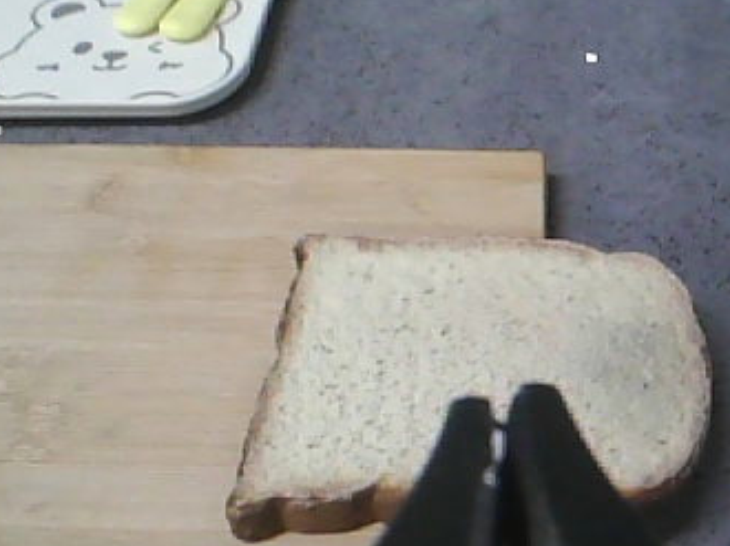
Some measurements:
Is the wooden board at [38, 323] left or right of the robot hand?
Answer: Left, as far as I can tell.
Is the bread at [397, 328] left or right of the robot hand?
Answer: Left, as far as I can tell.
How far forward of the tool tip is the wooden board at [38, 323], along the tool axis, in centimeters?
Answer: About 23.7 cm, forward only.
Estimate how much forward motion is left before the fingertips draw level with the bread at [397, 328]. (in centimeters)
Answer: 21.3 cm in the pointing direction.
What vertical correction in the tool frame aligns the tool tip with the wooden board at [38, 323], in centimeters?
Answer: Move 10.9 cm down.
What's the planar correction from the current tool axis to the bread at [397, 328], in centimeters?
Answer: It's 3.6 cm left and 9.8 cm down in the gripper's frame.
